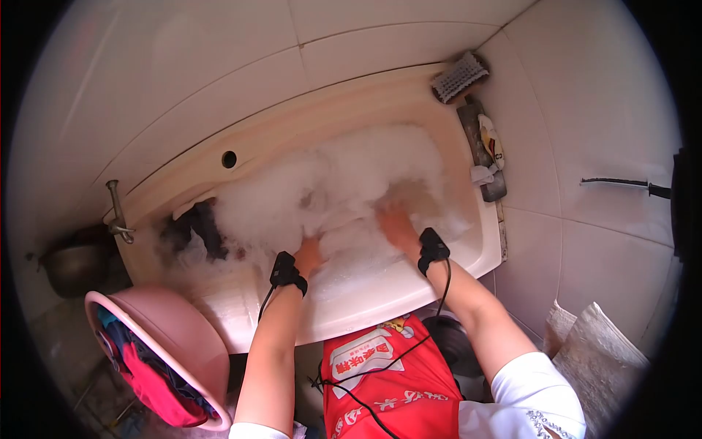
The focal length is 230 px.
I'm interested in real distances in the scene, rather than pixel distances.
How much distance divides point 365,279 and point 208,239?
1.334 feet

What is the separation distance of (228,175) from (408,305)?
46.4 centimetres

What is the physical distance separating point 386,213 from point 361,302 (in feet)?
0.705

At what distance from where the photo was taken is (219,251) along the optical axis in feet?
1.570

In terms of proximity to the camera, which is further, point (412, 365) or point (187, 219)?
point (187, 219)

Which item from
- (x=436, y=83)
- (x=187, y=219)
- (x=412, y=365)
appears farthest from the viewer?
(x=187, y=219)

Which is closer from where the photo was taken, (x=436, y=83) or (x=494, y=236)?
(x=436, y=83)

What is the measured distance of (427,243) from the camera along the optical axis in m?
0.414

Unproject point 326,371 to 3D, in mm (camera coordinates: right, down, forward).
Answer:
(-60, 456, 491)

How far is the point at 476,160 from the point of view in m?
0.399

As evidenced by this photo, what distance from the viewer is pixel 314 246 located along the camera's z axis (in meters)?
0.526

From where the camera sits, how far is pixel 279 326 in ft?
1.036

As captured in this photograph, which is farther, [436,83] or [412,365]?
[412,365]

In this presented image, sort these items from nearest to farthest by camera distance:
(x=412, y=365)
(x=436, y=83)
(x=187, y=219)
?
1. (x=436, y=83)
2. (x=412, y=365)
3. (x=187, y=219)

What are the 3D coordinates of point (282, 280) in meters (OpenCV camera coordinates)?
(-0.121, 0.138, 0.384)

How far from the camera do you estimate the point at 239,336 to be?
0.436 m

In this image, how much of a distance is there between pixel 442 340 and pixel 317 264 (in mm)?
830

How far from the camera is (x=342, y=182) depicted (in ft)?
1.627

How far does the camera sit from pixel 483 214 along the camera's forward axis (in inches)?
16.87

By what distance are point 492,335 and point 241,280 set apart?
0.536 m

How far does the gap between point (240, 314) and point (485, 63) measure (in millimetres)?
744

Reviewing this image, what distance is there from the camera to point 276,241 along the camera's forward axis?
1.676ft

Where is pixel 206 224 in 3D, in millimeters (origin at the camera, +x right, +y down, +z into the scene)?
(-352, 47, 479)
